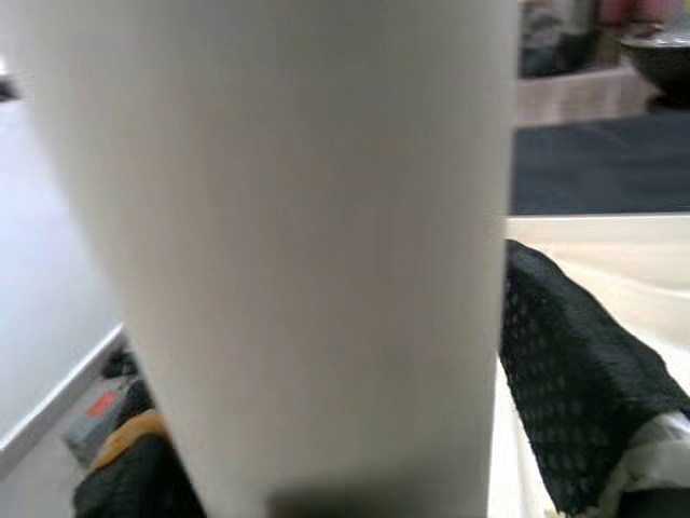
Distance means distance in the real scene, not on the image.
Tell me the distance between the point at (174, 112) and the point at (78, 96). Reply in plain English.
Approximately 1.3 centimetres.
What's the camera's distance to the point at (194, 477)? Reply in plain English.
Somewhere near 6.6 centimetres.
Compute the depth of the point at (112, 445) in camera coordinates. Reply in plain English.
It's 6.6 centimetres away.
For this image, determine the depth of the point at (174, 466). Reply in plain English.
Estimated at 6.4 centimetres.
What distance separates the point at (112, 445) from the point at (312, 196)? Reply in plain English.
About 4.9 centimetres.
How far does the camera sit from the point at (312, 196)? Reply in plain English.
It's about 5.4 centimetres away.
